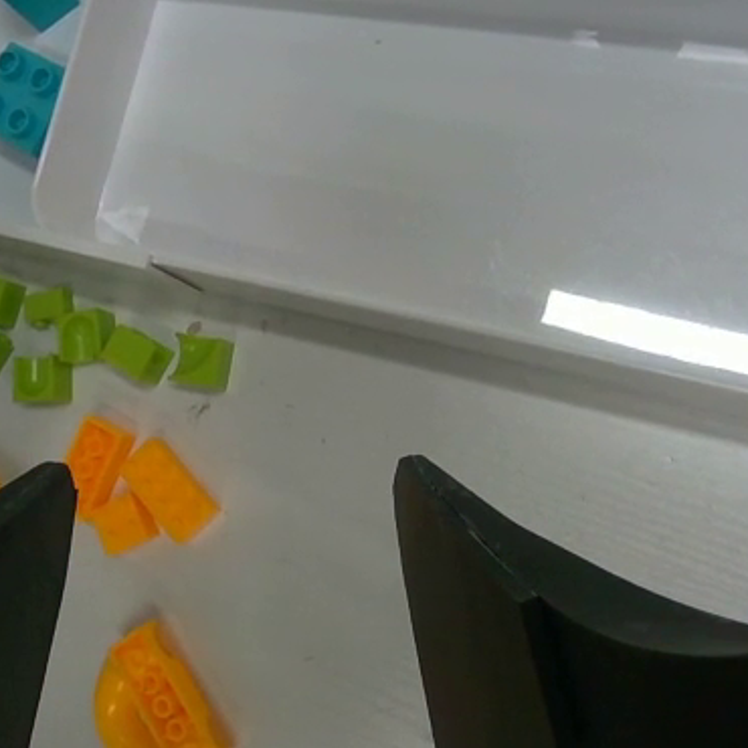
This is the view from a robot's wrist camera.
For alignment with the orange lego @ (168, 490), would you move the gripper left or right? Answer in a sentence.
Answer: To grasp the orange lego @ (168, 490), the jaws have to slide left.
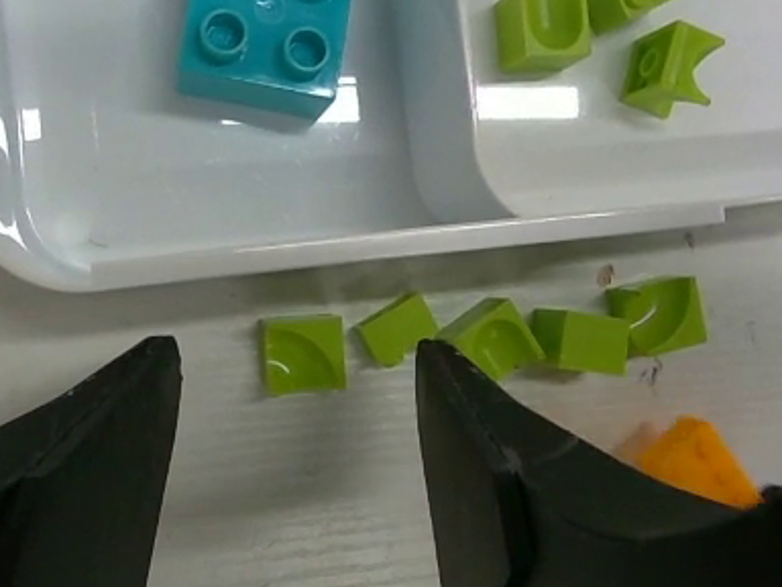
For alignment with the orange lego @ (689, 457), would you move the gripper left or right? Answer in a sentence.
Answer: To grasp the orange lego @ (689, 457), the jaws have to slide right.
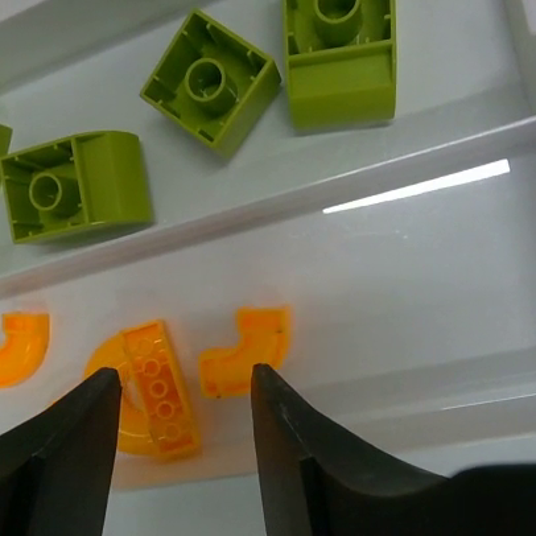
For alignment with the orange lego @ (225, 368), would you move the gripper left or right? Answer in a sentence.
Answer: To grasp the orange lego @ (225, 368), the jaws have to slide right.
